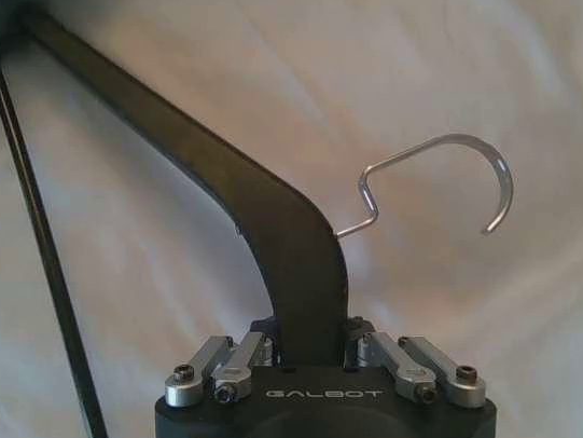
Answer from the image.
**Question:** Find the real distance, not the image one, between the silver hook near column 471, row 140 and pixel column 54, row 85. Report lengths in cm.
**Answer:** From the silver hook near column 471, row 140 to pixel column 54, row 85 it is 25.2 cm.

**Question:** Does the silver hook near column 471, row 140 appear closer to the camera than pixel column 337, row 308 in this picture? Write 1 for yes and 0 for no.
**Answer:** 0

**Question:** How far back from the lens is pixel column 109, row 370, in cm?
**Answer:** Pixel column 109, row 370 has a depth from the camera of 22.8 cm.

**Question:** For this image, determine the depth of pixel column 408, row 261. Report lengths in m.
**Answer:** The camera is separated from pixel column 408, row 261 by 0.247 m.

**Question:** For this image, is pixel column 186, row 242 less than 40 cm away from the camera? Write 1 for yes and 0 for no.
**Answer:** 1

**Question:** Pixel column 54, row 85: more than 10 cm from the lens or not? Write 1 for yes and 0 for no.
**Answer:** 1

